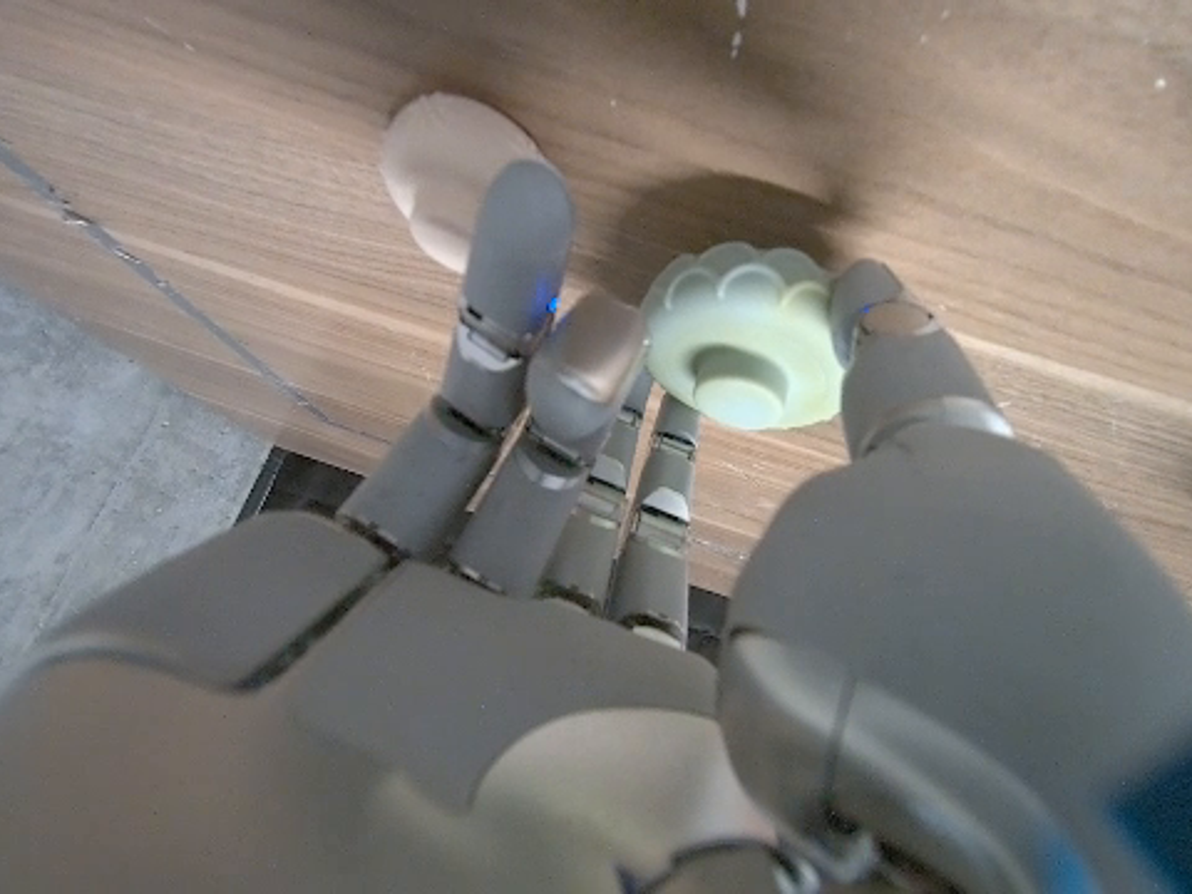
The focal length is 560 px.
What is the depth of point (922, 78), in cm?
10.4
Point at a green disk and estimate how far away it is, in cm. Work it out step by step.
Pixel: (738, 341)
Edge pixels: (745, 244), (745, 430)
Span in pixels = 430 − 244 = 186 px
True span ≈ 4.2 cm
Distance from the camera = focal length × true span / span in pixels = 560 × 4.2 / 186 = 12.6 cm
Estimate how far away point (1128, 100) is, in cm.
9.7
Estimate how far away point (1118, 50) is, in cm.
9.2
